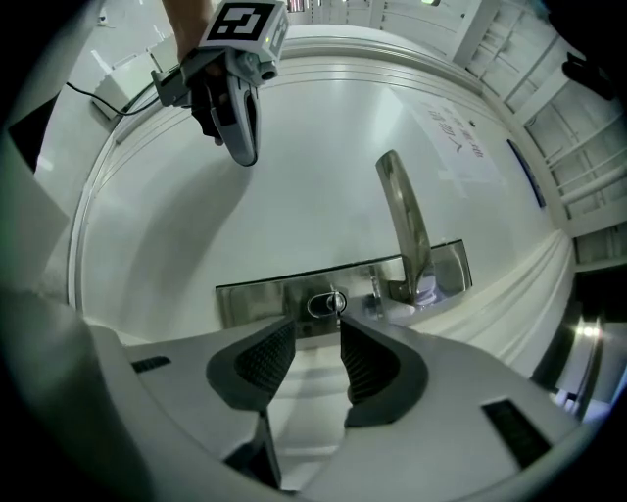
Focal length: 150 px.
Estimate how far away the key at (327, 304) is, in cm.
15.4
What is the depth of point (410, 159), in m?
0.19
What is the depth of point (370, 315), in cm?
14.2
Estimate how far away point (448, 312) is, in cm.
13.9
